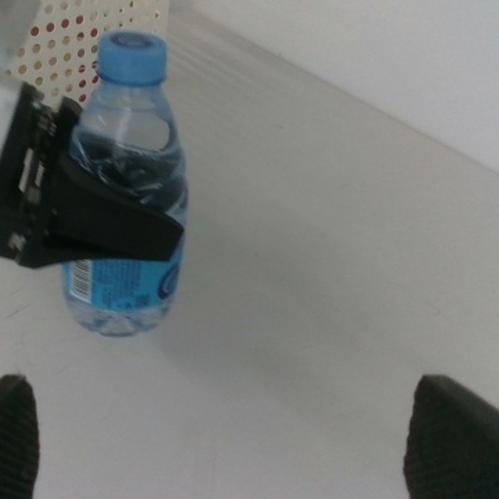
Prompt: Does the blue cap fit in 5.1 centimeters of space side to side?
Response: yes

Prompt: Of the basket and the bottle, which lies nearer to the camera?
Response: the bottle

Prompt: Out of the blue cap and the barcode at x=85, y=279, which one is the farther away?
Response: the barcode

